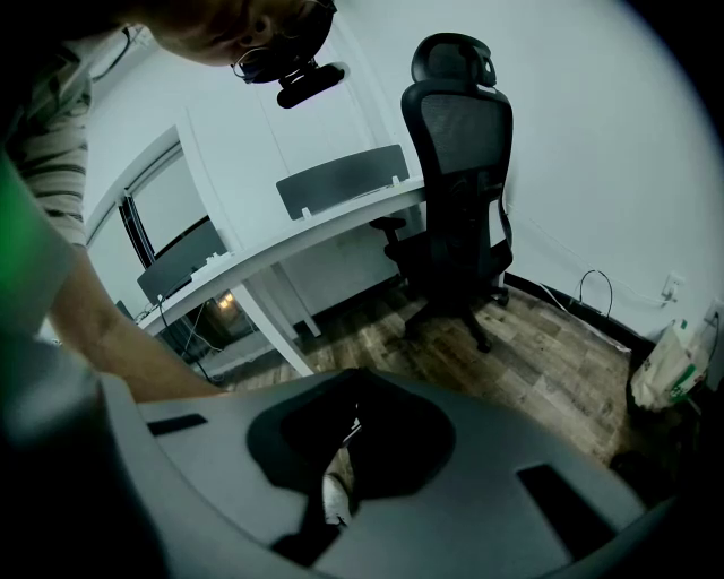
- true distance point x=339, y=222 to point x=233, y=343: 168.4 cm.
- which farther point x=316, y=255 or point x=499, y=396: Point x=316, y=255.
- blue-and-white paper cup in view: No.
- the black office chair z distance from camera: 42.5 cm.
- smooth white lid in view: No.
